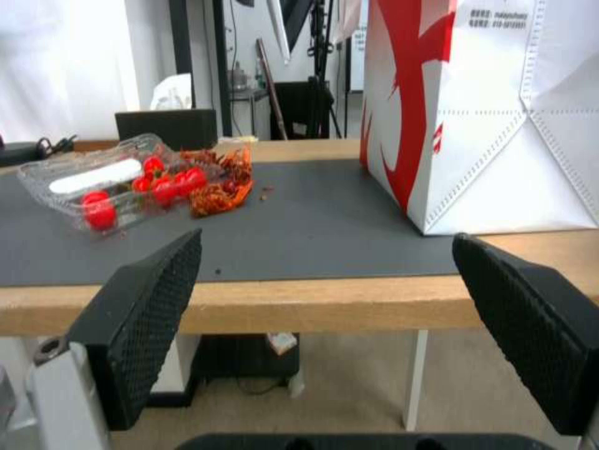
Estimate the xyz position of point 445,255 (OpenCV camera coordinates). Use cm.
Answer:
(13.6, 2.2, 28.3)

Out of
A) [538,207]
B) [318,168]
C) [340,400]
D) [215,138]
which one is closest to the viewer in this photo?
[538,207]

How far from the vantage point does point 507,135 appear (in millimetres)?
298

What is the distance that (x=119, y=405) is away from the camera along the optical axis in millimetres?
72

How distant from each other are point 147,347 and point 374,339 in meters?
1.439

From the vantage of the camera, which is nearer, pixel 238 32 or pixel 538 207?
pixel 538 207

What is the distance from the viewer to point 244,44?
2694 millimetres

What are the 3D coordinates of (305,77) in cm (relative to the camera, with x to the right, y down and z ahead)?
(4.5, -101.0, 278.8)

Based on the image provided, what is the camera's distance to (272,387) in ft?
3.976

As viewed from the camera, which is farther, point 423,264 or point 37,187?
point 37,187

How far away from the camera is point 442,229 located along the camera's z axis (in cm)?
31.5

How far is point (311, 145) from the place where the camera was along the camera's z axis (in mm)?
787

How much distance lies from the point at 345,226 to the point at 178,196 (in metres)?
0.237

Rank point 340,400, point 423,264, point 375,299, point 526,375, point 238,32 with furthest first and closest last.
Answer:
point 238,32 → point 340,400 → point 423,264 → point 375,299 → point 526,375

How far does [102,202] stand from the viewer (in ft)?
1.127

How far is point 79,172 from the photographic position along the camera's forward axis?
18.02 inches

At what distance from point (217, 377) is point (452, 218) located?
1.145m

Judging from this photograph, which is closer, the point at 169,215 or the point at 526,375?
the point at 526,375

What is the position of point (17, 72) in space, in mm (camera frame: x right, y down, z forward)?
(-781, -313, 834)

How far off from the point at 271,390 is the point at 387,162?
39.48 inches

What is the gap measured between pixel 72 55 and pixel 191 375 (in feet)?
2.973

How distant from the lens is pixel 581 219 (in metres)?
0.319

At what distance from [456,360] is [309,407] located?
25.15 inches
